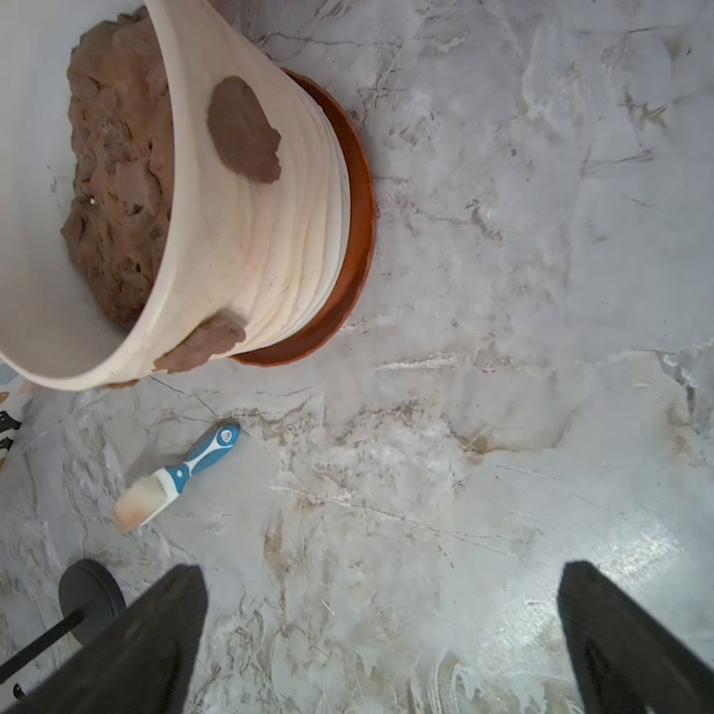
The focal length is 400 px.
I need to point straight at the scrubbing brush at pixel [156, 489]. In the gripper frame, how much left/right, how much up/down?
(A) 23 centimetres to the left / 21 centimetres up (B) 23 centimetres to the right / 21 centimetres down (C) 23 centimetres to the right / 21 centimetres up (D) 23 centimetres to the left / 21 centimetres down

D

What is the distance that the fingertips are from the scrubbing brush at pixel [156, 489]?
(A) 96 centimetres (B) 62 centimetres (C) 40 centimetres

C

